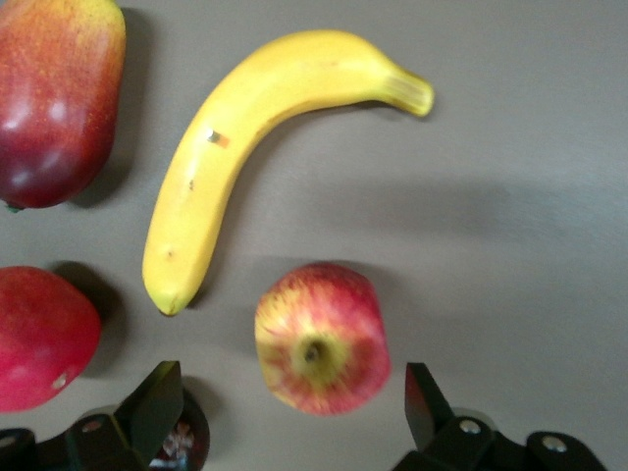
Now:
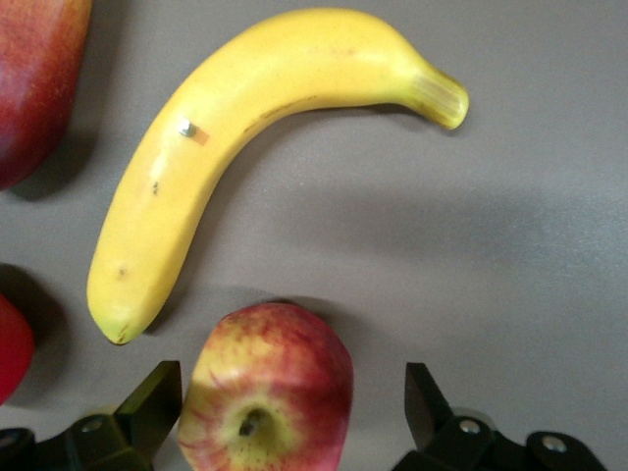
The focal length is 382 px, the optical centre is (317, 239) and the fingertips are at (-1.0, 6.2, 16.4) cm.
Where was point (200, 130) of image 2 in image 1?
[222, 136]
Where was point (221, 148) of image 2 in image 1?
[239, 149]
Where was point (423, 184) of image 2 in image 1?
[405, 163]
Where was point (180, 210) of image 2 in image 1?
[211, 200]
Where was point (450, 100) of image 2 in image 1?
[418, 94]
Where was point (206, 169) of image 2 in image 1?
[229, 166]
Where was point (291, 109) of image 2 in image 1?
[292, 112]
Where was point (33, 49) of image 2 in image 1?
[89, 86]
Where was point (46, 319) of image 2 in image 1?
[107, 303]
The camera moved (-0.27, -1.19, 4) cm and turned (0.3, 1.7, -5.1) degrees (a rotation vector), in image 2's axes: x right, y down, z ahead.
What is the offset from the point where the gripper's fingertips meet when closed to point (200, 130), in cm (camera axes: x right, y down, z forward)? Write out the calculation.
In image 1: (222, 136)
Lens distortion: small
With the camera's turn undone = (222, 136) rotated by (-0.3, -1.7, 5.1) degrees = (220, 129)
Shift in x = 220 − 200 = 20 px
Pixels from centre = 220 − 317 = -97 px
Depth = (focal length × move right − pixels from centre × move ahead) / shift = (382 × (-0.27) − (-97) × 4) / 20 = (-103.14 − (-388)) / 20 = 284.86 / 20 = 14.2 cm
Right of the camera = (x − centre x) × depth / focal length = (200 − 317) × 14.2 / 382 = -4.3 cm
Down from the camera = (y − centre y) × depth / focal length = (130 − 239) × 14.2 / 382 = -4.1 cm
From the fingertips = (right, down, depth) − fingertips = (-4.3, -4.1, 14.2) − (-1.0, 6.2, 16.4) = (-3.3, -10.3, -2.2) cm
Is that point where the fingertips would close? no
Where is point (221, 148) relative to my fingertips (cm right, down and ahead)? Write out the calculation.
In image 1: (239, 149)
Lens distortion: small
With the camera's turn undone = (239, 149) rotated by (-0.3, -1.7, 5.1) degrees = (236, 143)
Shift in x = 236 − 221 = 15 px
Pixels from centre = 236 − 317 = -81 px
Depth = (focal length × move right − pixels from centre × move ahead) / shift = (382 × (-0.27) − (-81) × 4) / 15 = (-103.14 − (-324)) / 15 = 220.86 / 15 = 14.7 cm
Right of the camera = (x − centre x) × depth / focal length = (221 − 317) × 14.7 / 382 = -3.7 cm
Down from the camera = (y − centre y) × depth / focal length = (148 − 239) × 14.7 / 382 = -3.5 cm
From the fingertips = (right, down, depth) − fingertips = (-3.7, -3.5, 14.7) − (-1.0, 6.2, 16.4) = (-2.7, -9.7, -1.7) cm
Is that point where the fingertips would close? no
